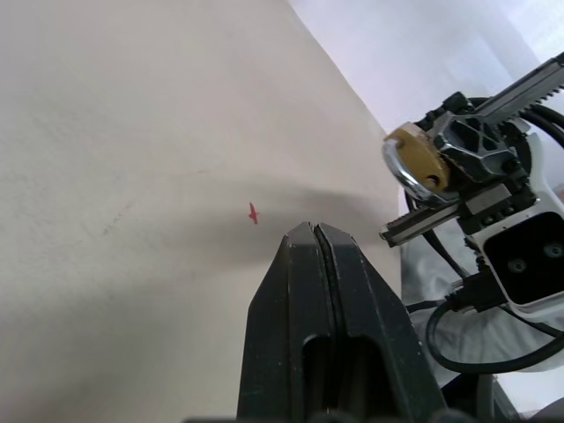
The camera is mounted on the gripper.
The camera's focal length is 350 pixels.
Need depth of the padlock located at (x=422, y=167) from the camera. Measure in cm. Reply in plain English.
The padlock located at (x=422, y=167) sits about 13.0cm away.
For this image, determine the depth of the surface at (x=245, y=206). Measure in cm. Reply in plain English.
The surface at (x=245, y=206) sits about 21.9cm away.
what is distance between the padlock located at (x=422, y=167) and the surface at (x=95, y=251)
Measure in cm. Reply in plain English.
12.6cm or so.
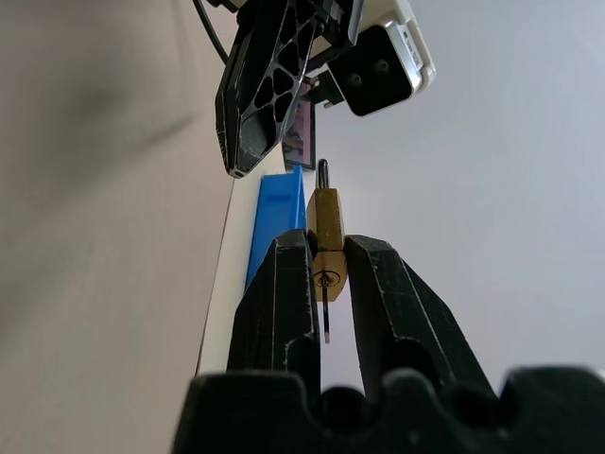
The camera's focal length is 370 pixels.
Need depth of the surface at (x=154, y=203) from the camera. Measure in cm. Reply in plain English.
The surface at (x=154, y=203) sits about 24.5cm away.
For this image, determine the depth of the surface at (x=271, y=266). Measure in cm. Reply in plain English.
The surface at (x=271, y=266) sits about 7.7cm away.
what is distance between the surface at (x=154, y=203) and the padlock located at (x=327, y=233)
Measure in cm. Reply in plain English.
17.4cm or so.
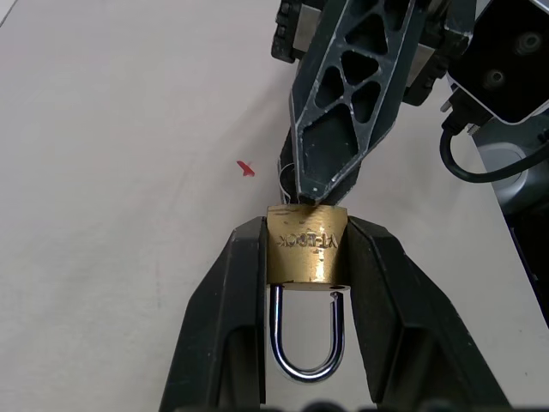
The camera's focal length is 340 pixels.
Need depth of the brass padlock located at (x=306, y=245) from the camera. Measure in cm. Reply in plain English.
The brass padlock located at (x=306, y=245) sits about 8.8cm away.
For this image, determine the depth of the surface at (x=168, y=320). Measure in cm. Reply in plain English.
The surface at (x=168, y=320) sits about 16.9cm away.
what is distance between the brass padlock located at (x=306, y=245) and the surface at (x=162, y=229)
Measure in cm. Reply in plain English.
13.1cm or so.
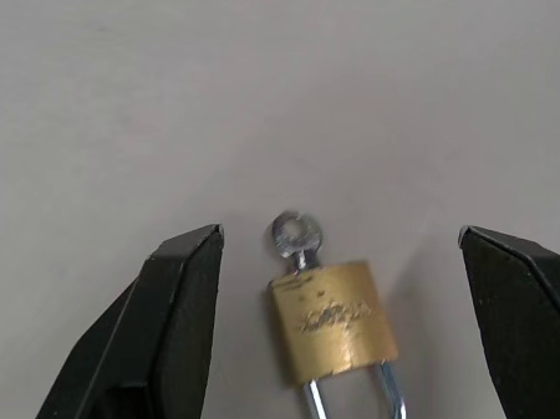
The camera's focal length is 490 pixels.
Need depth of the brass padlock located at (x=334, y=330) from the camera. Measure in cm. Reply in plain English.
The brass padlock located at (x=334, y=330) sits about 10.1cm away.
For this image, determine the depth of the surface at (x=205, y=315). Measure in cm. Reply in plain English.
The surface at (x=205, y=315) sits about 8.8cm away.
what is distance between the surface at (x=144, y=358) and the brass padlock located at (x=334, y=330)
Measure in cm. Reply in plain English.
4.8cm or so.
